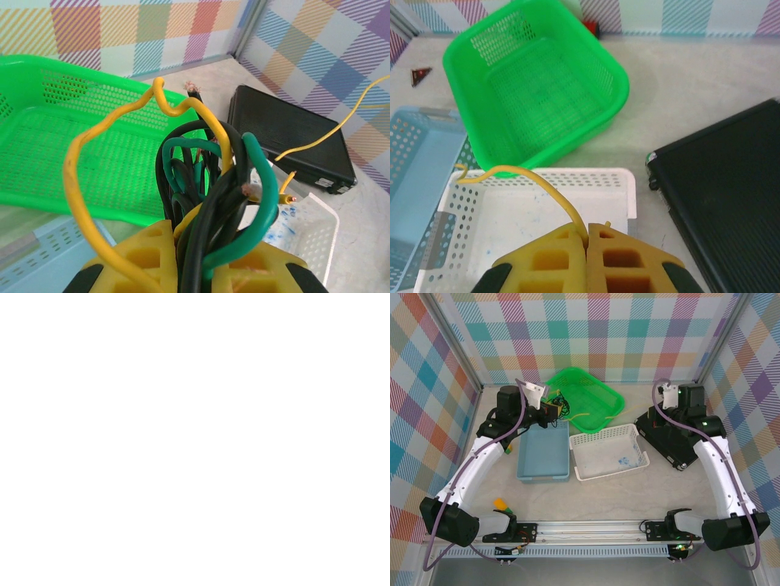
Camera distance of the point at (127, 161)?
(1) 137.2 centimeters
(2) 65.2 centimeters
(3) 45.0 centimeters
(4) 94.6 centimeters
3
Pick the farther one: the point at (47, 14) or the point at (158, 69).
(1) the point at (47, 14)
(2) the point at (158, 69)
2
Find the depth of the point at (308, 226).
(1) 23.7 centimeters
(2) 85.5 centimeters
(3) 45.1 centimeters
3
depth of the point at (191, 183)
(1) 9.4 centimeters
(2) 6.0 centimeters
1
How far are the point at (158, 69) and the point at (191, 183) from each other?
(1) 64.0 centimeters
(2) 128.7 centimeters
1
How far away from the viewer does the point at (327, 232) sit?
(1) 40.5 centimeters
(2) 85.8 centimeters
1
Estimate how far from the lens the point at (75, 21) is.
(1) 74.1 centimeters
(2) 44.0 centimeters
2
